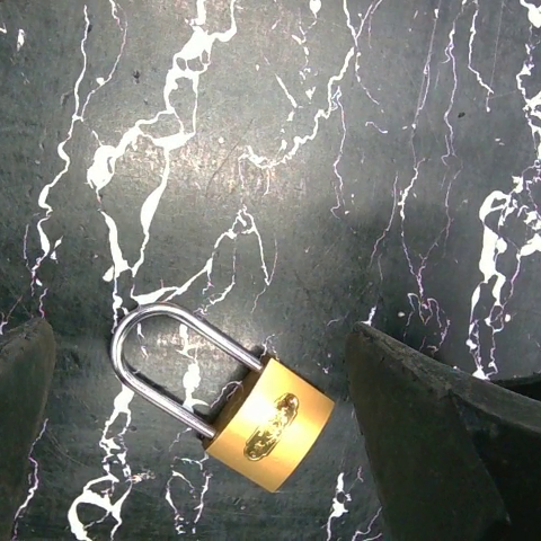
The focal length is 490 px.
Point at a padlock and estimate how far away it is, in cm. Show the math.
Pixel: (262, 434)
Edges: (124, 318), (306, 453)
Apparent size = sqrt((306 - 124)^2 + (453 - 318)^2) = 227 px
Real size: about 11.4 cm
Distance from the camera = focal length * real size / apparent size = 490 * 11.4 / 227 = 24.6 cm
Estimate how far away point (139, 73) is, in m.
0.222
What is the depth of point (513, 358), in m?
0.289
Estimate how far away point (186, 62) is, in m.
0.226
